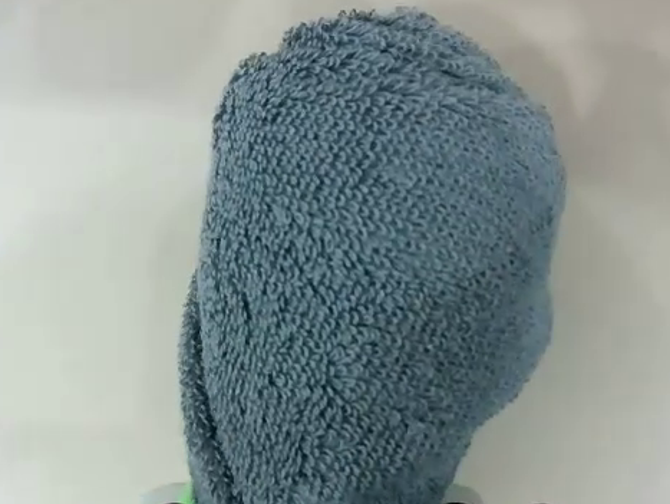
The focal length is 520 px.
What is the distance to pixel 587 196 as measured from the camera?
0.13 m

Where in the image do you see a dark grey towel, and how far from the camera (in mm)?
[372, 325], 76 mm

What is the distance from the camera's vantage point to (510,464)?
5.99 inches

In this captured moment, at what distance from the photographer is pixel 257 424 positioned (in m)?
0.08

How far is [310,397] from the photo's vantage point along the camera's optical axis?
0.08 metres

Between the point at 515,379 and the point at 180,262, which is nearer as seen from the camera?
the point at 515,379

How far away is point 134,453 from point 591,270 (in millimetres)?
185

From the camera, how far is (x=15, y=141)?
0.598 ft

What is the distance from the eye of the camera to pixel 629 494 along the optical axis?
0.468 ft

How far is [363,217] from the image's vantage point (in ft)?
0.26

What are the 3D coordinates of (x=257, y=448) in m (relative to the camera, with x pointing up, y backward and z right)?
(-0.032, -0.080, -0.013)

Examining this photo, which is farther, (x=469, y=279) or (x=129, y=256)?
(x=129, y=256)

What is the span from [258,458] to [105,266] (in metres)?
0.13

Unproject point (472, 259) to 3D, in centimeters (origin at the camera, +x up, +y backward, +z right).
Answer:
(-0.1, -7.8, 2.1)

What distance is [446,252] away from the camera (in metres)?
0.08

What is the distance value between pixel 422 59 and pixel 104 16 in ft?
0.44

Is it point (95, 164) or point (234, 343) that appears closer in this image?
point (234, 343)

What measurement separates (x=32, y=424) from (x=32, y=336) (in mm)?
49
